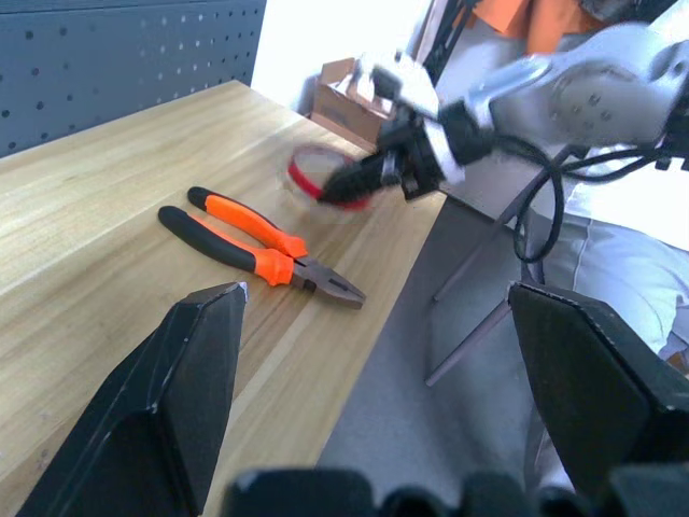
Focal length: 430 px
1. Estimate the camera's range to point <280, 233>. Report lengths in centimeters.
About 30.9cm from the camera.
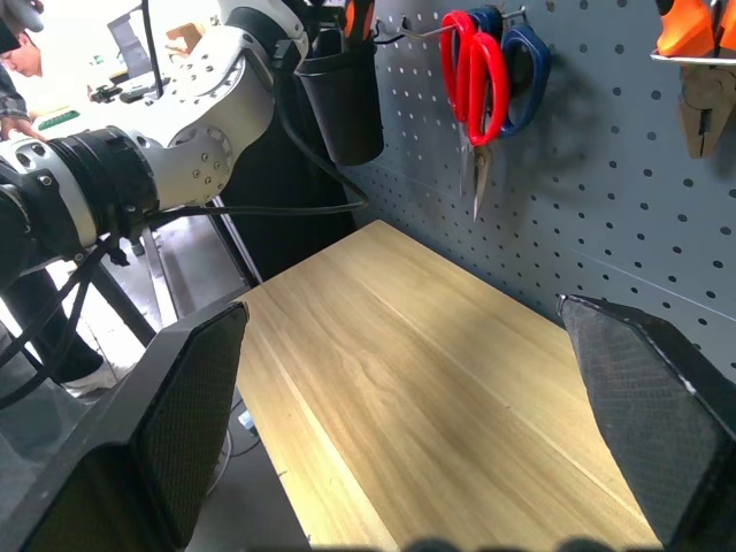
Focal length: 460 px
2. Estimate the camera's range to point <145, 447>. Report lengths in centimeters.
About 6.2cm from the camera.
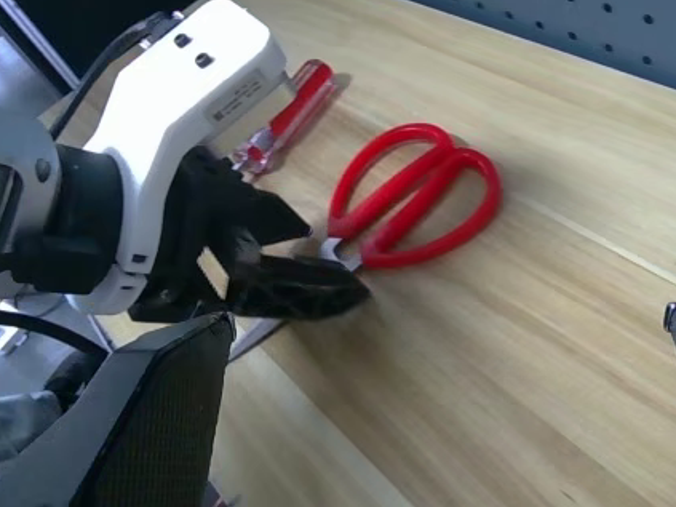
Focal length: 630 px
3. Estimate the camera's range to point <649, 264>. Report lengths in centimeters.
About 25.6cm from the camera.
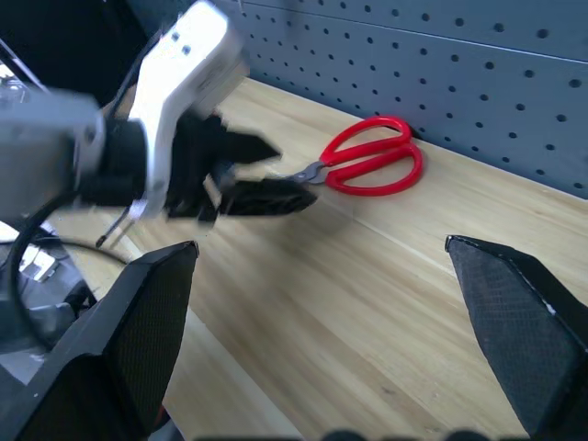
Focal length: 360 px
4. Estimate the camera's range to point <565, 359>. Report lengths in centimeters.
About 6.0cm from the camera.
